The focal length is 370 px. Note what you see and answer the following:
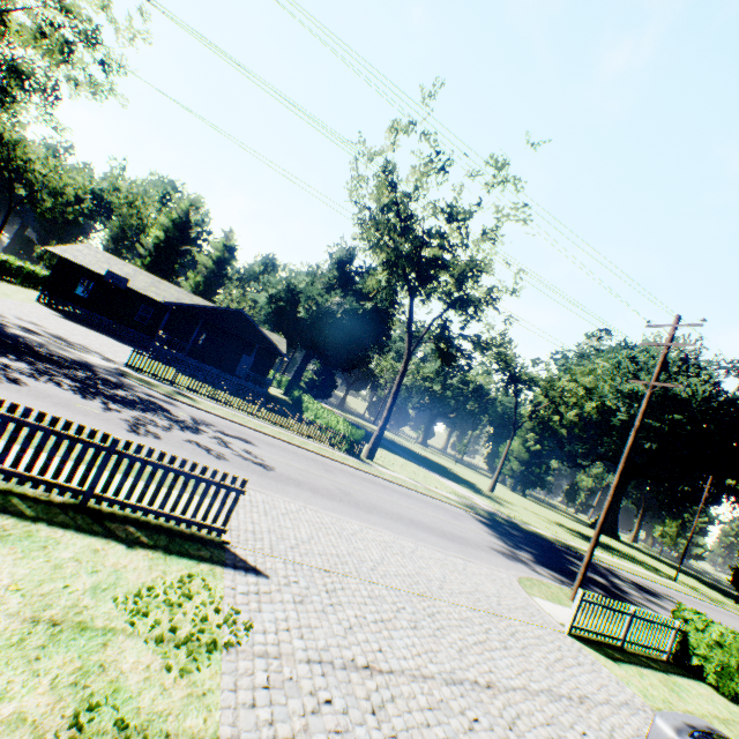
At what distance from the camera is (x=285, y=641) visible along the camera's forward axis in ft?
17.5

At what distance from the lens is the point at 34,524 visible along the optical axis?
5.40 meters

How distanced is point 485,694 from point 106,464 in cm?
751

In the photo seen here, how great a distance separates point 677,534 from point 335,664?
329ft

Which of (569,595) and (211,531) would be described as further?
(569,595)

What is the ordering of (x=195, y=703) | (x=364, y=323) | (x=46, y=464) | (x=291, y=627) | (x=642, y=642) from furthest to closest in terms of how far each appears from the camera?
(x=364, y=323) → (x=642, y=642) → (x=46, y=464) → (x=291, y=627) → (x=195, y=703)

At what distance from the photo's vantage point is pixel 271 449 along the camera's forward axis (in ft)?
54.7

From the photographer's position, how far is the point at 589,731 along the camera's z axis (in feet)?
21.3

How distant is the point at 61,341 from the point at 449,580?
72.6 feet

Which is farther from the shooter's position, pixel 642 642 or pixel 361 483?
pixel 361 483

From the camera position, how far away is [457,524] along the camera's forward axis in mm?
18641

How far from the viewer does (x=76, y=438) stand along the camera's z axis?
6223 millimetres

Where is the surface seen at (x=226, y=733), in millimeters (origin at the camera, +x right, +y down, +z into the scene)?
(-1437, 3670, 3723)

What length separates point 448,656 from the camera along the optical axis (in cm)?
682

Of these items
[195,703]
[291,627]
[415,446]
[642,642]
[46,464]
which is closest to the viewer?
[195,703]

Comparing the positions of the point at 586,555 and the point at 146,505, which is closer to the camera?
the point at 146,505

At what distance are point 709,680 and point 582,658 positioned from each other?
19.8 ft

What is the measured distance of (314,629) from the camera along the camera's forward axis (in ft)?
19.3

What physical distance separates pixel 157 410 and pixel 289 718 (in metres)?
13.0

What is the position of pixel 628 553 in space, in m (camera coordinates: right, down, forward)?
(34.90, 24.80, 49.75)

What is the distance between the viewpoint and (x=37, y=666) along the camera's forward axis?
3551 millimetres

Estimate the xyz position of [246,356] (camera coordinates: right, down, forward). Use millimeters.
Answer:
(-12532, -1353, 37656)

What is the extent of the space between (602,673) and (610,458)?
73192 millimetres
